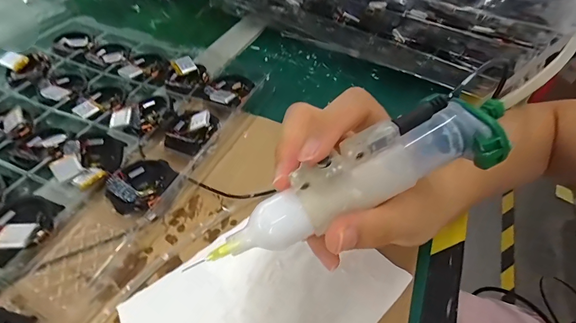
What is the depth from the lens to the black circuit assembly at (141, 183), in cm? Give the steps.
Opposite edges: (115, 210), (165, 160)
Actual size parallel to the image plane ~ 5.9 cm
Apparent size = sqrt((165 - 115)**2 + (210 - 160)**2) = 71 px
Focal length ~ 330 px
Distance from the camera = focal length * actual size / apparent size = 330 * 5.9 / 71 = 27.4 cm
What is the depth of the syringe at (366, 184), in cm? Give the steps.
Opposite edges: (182, 270), (508, 140)
Actual size parallel to the image plane ~ 16.0 cm
Apparent size = sqrt((508 - 182)**2 + (270 - 140)**2) = 351 px
Distance from the camera = focal length * actual size / apparent size = 330 * 16.0 / 351 = 15.0 cm
